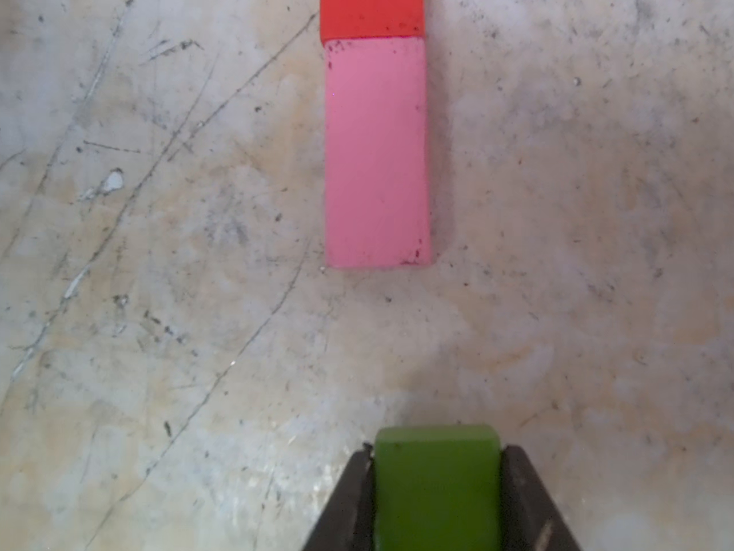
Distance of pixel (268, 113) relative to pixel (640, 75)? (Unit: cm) ~11.8 cm
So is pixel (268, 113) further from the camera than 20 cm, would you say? Nope
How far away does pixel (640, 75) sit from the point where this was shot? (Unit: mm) ~106 mm
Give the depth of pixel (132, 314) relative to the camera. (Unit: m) ~0.135 m
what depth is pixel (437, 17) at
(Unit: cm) ~11.9 cm
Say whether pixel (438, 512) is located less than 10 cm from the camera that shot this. Yep
